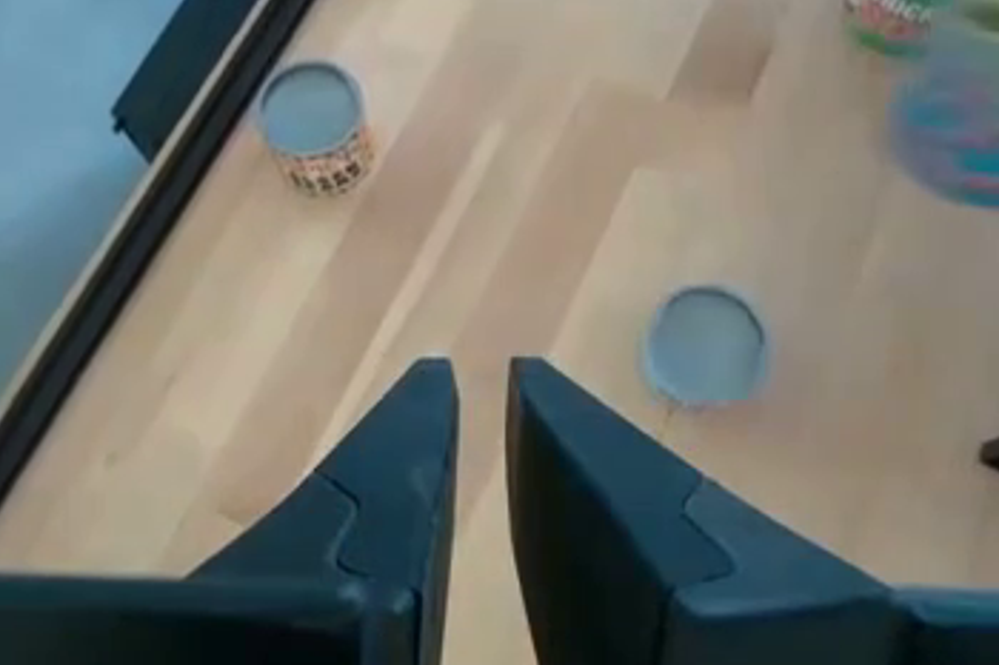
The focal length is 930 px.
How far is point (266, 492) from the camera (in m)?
0.519
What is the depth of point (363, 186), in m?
0.583
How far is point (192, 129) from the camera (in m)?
0.596
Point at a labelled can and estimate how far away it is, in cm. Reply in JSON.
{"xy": [309, 104], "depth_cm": 54.7}
